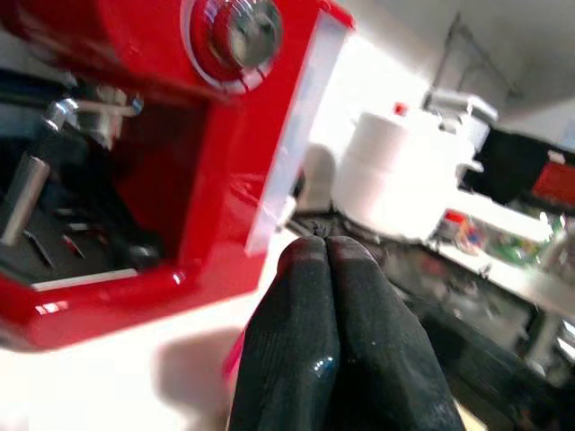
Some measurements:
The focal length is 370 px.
Operator: What distance separates point (540, 276) from the camera in mm? Reply in plain English.
Robot: That's 811 millimeters.
Operator: what is distance between point (177, 391) and point (467, 226)
Measure in mm. Reply in plain English.
Robot: Roughly 750 millimeters.
Operator: Checking: how far is point (153, 239) from my camera right now in mm? Reply in plain English.
Robot: The depth is 306 millimeters.
Operator: Which is farther out, point (251, 127) or point (467, 226)? Reply in plain English.
Robot: point (467, 226)
Operator: how far past point (199, 156) is point (447, 118), depth-wise
Measure in mm. Reply in plain English.
Robot: It's 628 millimeters deeper.
Operator: Point (177, 391) is how far from the camera in mm? Reply in plain English.
Robot: Roughly 249 millimeters.
